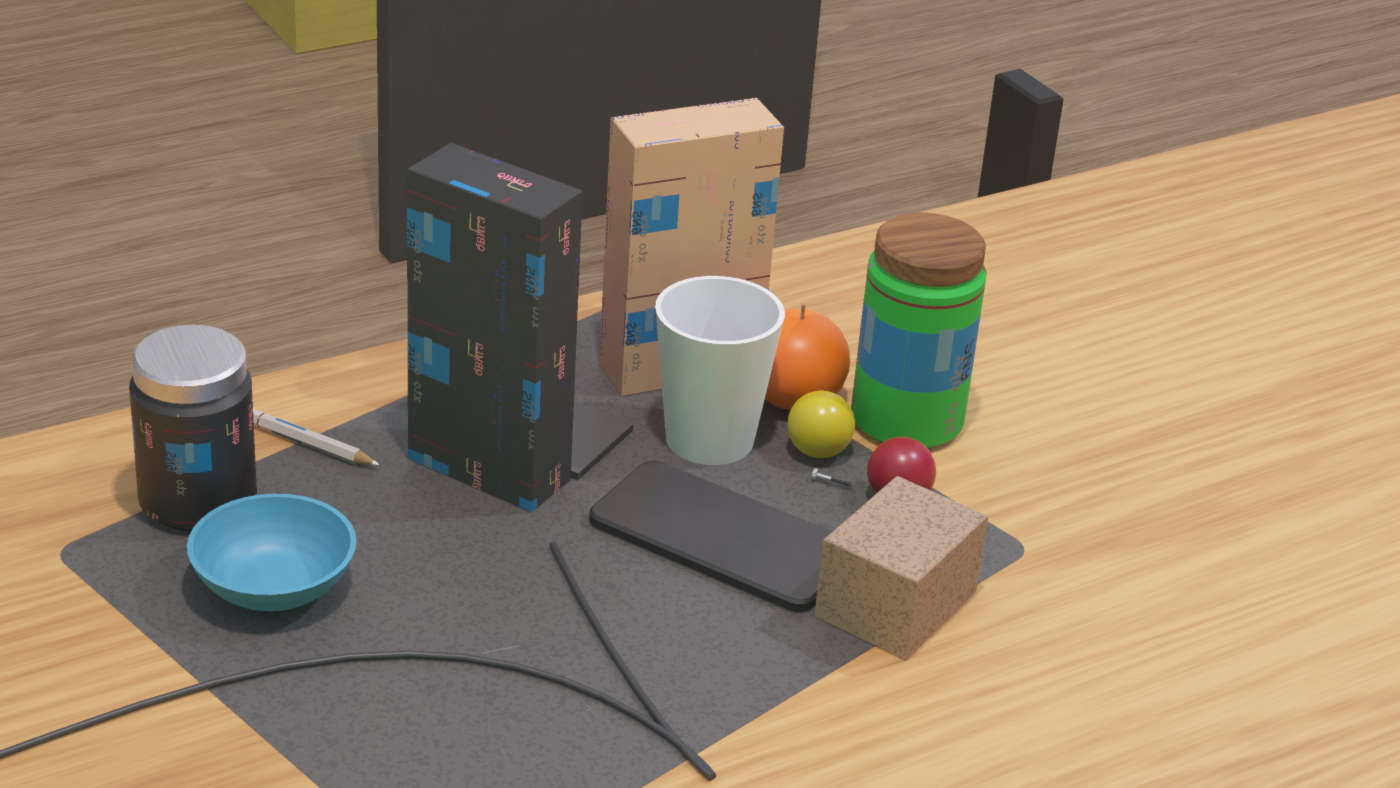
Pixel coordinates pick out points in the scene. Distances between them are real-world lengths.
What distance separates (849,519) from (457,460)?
23.8 cm

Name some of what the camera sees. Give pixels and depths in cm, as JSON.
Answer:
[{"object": "cup", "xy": [715, 372], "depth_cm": 137.3}]

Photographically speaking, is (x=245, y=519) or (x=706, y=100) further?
(x=706, y=100)

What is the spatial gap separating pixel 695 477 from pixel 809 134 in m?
1.801

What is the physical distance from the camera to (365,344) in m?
2.659

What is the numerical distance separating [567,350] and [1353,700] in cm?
46.2

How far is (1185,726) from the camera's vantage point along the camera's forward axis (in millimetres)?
1251

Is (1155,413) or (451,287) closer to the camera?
(451,287)

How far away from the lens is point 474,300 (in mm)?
1316

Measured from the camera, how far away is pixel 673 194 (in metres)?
1.407

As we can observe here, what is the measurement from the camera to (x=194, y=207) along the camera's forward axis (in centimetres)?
288.6

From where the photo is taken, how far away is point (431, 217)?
1.305m

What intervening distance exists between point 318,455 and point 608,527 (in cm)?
18.1

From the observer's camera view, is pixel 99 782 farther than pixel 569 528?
No

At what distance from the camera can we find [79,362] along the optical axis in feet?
8.510

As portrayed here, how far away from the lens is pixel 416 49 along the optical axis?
2.670 meters

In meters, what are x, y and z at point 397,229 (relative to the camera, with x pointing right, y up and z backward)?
(-0.348, 0.189, -2.782)

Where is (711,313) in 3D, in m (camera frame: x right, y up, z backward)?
(0.007, 0.048, -1.428)
